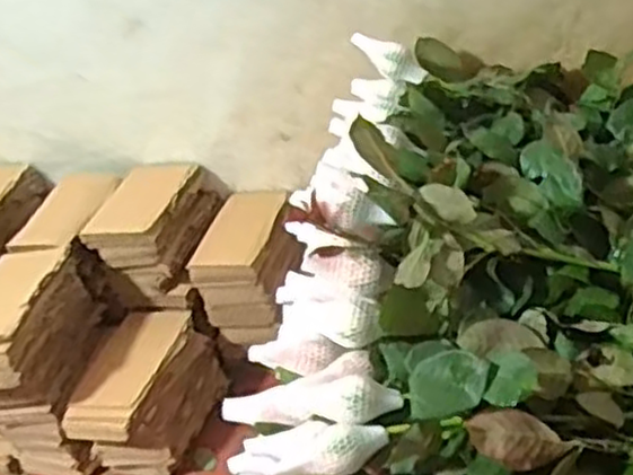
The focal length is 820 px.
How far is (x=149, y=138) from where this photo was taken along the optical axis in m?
1.067

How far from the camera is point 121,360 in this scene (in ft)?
3.137

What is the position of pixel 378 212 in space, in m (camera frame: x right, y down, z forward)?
(0.046, -0.018, 0.605)

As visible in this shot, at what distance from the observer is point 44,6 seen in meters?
0.991

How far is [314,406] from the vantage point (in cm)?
60.8

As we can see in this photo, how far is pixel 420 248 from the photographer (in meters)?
0.597

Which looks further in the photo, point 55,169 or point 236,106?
point 55,169

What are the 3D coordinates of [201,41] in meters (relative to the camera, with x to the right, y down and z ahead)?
(-0.129, -0.225, 0.953)

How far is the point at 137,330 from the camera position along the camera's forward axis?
98.7cm

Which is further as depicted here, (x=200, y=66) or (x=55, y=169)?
(x=55, y=169)

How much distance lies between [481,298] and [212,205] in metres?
0.539

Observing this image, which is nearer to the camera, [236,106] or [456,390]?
[456,390]

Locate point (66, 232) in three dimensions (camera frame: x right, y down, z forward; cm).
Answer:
(-27.9, -0.7, 98.8)

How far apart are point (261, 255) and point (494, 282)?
419 mm

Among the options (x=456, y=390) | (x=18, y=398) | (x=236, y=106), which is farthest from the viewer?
(x=236, y=106)

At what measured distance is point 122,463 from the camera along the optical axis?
0.981m

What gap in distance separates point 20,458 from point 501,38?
707 mm

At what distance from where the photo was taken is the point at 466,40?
839 mm

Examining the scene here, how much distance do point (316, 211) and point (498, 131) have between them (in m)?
0.191

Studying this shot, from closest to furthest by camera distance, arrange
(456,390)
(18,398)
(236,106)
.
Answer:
(456,390) < (18,398) < (236,106)

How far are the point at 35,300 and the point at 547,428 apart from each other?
22.45 inches

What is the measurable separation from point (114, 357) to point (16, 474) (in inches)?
6.83

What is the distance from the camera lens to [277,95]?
37.63 inches
